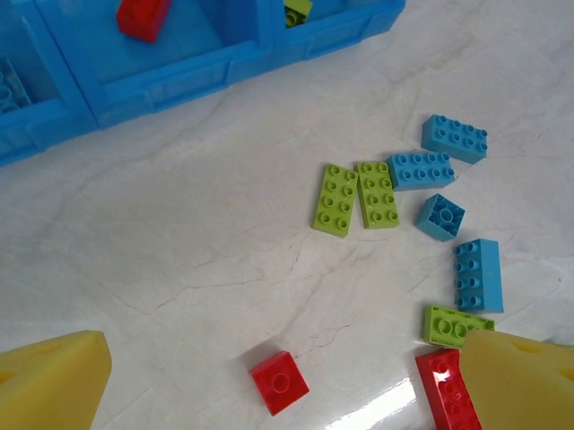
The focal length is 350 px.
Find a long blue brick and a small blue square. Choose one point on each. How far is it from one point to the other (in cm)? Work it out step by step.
Long blue brick: at (477, 274), depth ≈ 30.7 cm
Small blue square: at (440, 217), depth ≈ 32.1 cm
Gap across the image ≈ 5.7 cm
Depth gap = 32.1 - 30.7 = 1.4 cm
Distance = √(gap across the image² + depth gap²) = √(5.7² + 1.4²) = 5.9 cm
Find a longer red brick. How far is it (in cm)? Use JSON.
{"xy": [444, 394], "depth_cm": 27.7}
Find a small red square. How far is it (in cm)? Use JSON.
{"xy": [279, 382], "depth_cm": 25.0}
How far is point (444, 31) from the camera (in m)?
0.429
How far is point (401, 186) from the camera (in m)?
0.330
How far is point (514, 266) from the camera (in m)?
0.350
